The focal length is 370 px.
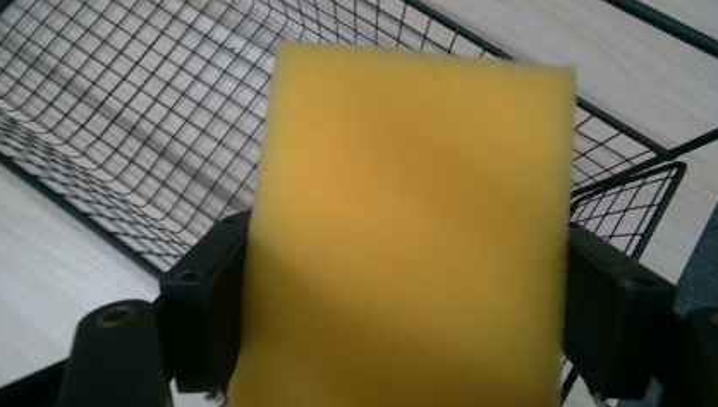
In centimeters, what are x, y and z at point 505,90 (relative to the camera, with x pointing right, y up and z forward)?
(2.8, 2.2, 7.1)

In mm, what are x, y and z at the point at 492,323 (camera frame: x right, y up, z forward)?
(25, -22, 70)

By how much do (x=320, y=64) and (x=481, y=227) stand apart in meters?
0.044

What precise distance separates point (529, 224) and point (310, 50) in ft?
0.177

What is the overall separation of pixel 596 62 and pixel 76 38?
1.094ft

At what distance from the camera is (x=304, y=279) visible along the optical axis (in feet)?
0.234

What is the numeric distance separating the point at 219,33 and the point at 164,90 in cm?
5.0

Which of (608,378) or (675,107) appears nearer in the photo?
(608,378)

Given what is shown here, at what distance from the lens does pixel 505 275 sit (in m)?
0.070

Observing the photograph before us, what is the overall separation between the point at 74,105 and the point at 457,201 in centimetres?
26.1

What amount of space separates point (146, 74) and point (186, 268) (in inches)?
8.62

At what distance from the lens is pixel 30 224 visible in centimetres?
22.0

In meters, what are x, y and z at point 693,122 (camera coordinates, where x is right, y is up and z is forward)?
(0.205, 0.050, 0.229)

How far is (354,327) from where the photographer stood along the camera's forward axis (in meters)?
0.070

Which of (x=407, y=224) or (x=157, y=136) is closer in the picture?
(x=407, y=224)

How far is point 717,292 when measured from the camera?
2.705 ft

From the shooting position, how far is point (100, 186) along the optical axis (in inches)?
7.90

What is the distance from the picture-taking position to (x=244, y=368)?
7.3 cm

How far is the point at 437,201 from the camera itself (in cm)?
7.0

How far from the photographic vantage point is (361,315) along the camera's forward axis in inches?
2.76
